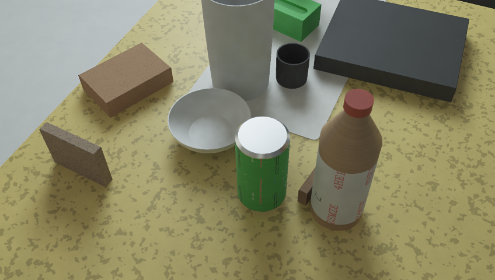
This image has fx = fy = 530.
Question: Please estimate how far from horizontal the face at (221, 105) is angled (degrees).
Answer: 40

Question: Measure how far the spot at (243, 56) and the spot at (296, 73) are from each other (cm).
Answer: 10.6

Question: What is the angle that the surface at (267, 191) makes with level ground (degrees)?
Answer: 90

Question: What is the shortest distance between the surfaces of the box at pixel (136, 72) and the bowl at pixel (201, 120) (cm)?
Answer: 6.7

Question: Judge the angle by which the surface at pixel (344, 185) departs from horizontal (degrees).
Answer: 90

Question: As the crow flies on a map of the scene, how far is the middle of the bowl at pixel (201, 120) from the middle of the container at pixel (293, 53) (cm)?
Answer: 17.2

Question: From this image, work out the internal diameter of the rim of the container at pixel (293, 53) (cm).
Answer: 4.8

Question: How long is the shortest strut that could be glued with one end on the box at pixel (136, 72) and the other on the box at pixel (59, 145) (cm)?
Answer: 9.2

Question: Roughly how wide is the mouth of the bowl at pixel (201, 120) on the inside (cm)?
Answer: 11.8

